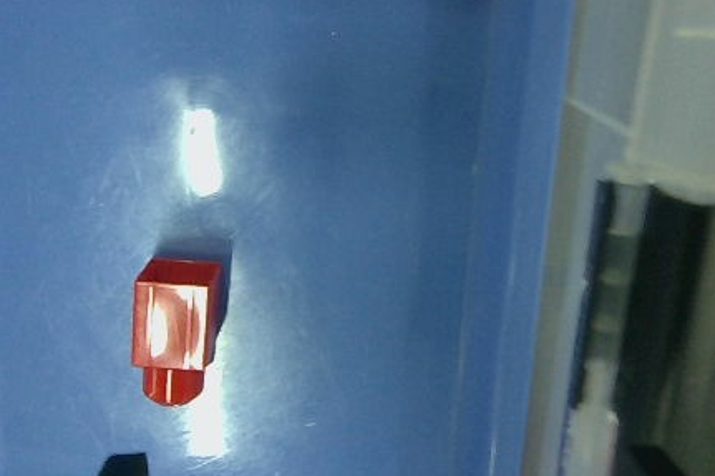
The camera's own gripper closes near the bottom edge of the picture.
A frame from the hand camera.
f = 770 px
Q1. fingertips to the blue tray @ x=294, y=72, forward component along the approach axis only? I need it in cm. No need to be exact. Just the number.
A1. 17

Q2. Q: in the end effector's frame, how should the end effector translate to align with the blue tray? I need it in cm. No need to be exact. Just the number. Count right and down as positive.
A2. -2, -9

